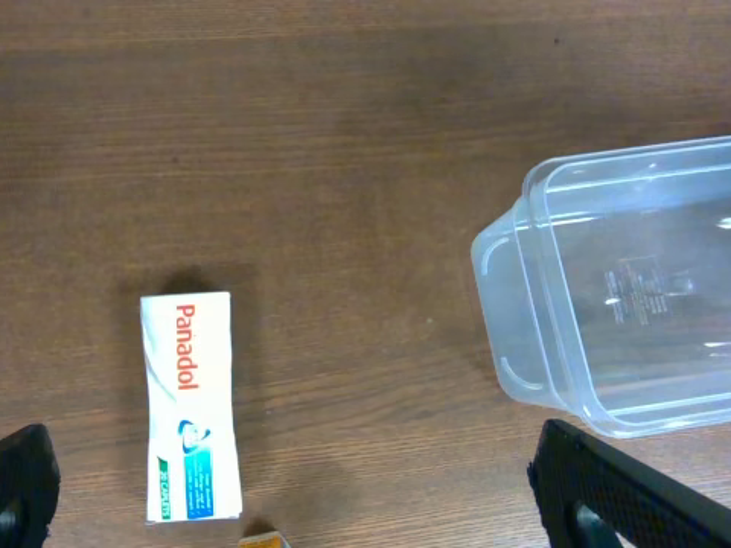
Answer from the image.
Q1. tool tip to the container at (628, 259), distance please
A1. 33.4 centimetres

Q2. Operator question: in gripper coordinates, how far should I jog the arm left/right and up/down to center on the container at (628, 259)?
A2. right: 22.6 centimetres; down: 6.6 centimetres

